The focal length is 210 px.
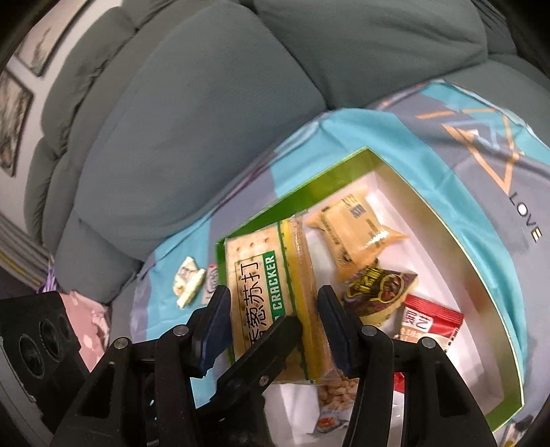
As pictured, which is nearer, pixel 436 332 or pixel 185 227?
pixel 436 332

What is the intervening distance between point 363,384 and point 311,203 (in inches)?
7.51

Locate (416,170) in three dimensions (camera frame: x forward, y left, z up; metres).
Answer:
(0.222, -0.187, 0.085)

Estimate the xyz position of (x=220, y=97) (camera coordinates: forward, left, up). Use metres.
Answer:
(0.301, 0.090, 0.236)

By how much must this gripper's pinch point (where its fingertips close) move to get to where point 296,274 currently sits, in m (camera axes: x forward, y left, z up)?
(-0.014, -0.012, 0.014)

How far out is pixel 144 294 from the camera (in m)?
0.475

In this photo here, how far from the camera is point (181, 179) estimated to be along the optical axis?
0.381m

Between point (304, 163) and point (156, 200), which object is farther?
point (156, 200)

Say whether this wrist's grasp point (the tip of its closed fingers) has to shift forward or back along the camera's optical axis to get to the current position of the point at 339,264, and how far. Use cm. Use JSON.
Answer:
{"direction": "forward", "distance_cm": 5.9}

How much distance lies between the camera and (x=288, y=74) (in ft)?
1.013

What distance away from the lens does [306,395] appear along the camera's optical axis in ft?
0.525

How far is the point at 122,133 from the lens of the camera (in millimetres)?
315

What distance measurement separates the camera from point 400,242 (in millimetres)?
187

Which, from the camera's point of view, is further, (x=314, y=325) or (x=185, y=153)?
(x=185, y=153)

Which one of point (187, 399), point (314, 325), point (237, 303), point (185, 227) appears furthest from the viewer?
point (185, 227)

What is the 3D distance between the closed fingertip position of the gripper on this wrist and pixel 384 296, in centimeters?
8.4

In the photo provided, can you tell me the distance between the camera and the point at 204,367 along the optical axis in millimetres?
66

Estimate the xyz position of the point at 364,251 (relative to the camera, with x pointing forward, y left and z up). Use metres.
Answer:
(0.177, -0.082, -0.015)

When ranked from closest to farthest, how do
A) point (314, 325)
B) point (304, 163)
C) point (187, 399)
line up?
point (187, 399) < point (314, 325) < point (304, 163)

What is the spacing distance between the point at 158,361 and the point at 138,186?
16.98 inches

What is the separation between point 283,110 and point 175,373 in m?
0.404

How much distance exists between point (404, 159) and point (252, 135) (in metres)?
0.261

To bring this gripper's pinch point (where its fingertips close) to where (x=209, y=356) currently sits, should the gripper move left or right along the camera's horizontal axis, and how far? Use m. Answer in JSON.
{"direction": "left", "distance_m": 0.027}

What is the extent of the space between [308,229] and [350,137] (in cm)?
17.1

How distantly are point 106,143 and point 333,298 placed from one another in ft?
1.696

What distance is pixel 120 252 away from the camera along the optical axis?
1.723ft

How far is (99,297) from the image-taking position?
1.817 ft
